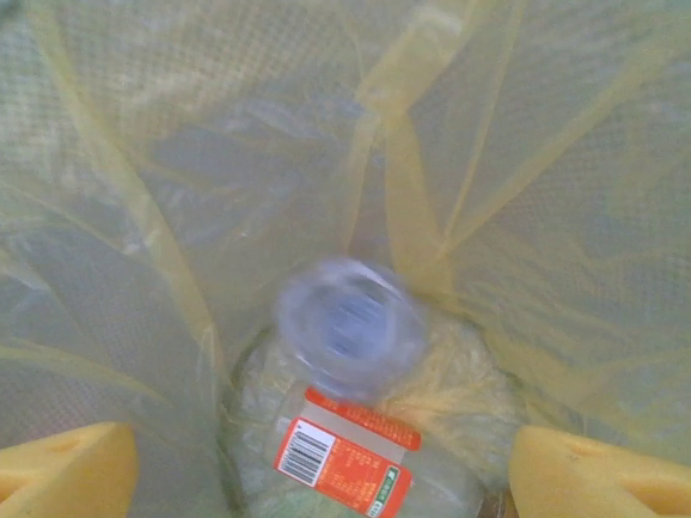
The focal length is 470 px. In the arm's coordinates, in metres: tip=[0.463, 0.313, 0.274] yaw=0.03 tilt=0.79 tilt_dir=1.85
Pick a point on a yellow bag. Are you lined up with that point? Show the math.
Yellow bag: pixel (151, 226)
Spot straight below the gripper: (401, 427)
Gap right in the picture ≈ -0.084 m
Gap up in the picture ≈ 0.079 m
Picture right, in the arm's axes = (cos(yaw), sin(yaw)) = (cos(0.03), sin(0.03)) = (1.000, 0.030)
Picture up, in the arm's axes = (-sin(yaw), cos(yaw)) = (-0.030, 1.000)
Move = gap right × picture right + gap up × picture up = -0.084 × (1.000, 0.030) + 0.079 × (-0.030, 1.000) = (-0.086, 0.076) m
Goal = tip + move = (0.463, 0.313) + (-0.086, 0.076) = (0.377, 0.389) m
Distance to move = √((-0.086)² + 0.076²) = 0.115 m
Lined up (within 0.02 m)? 0.115 ≥ 0.02, so no
